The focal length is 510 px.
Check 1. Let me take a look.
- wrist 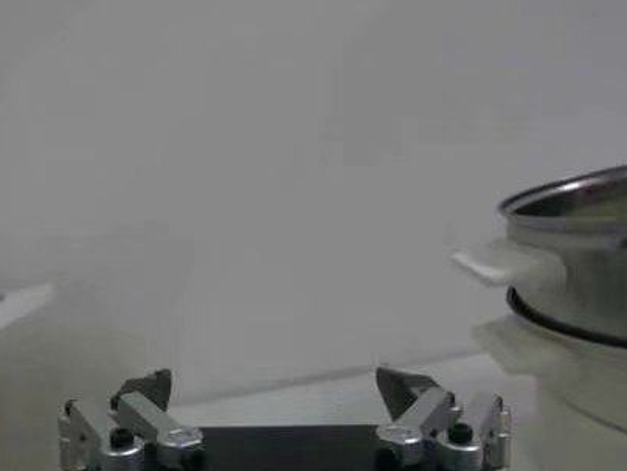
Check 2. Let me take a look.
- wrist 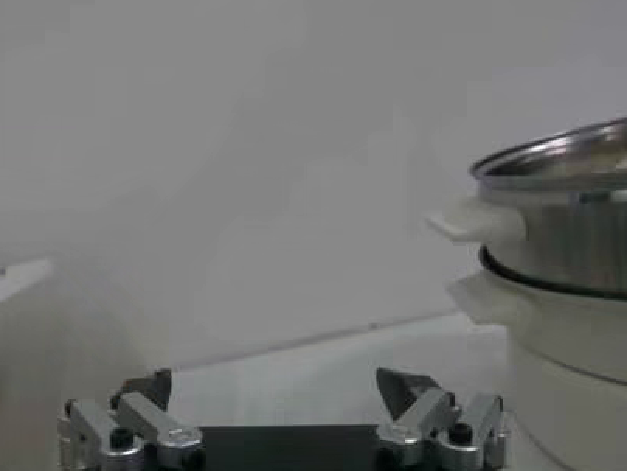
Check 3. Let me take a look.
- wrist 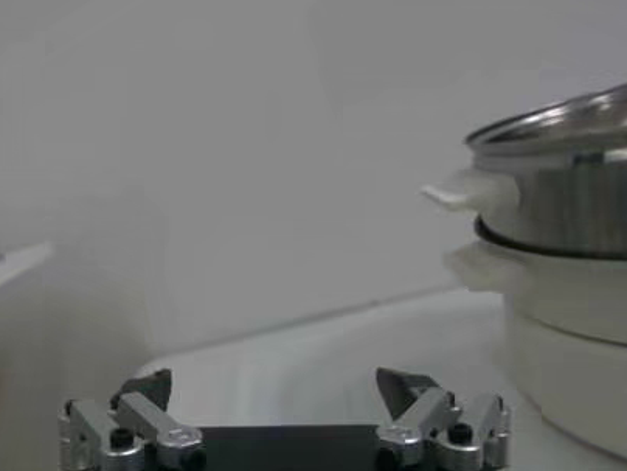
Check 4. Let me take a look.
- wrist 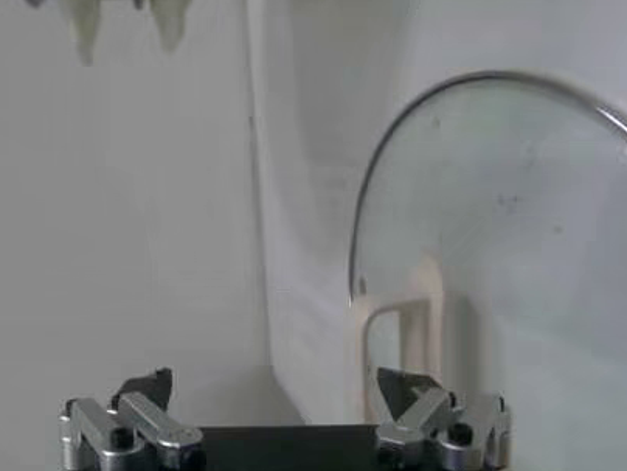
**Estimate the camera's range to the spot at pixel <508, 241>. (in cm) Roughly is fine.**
approximately 25 cm

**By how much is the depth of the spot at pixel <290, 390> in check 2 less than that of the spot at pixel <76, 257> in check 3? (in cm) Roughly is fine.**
11 cm

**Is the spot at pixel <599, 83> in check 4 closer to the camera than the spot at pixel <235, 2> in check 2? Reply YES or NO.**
YES

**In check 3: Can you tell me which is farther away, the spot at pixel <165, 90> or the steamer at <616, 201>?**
the spot at pixel <165, 90>

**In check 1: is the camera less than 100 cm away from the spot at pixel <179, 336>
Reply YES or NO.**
YES

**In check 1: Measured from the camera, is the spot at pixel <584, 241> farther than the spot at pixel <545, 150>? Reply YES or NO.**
NO

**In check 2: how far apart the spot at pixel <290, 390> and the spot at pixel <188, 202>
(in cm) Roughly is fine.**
approximately 28 cm

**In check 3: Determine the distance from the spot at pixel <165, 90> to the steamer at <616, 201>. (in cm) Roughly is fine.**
approximately 54 cm

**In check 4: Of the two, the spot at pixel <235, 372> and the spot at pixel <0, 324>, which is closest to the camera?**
the spot at pixel <0, 324>

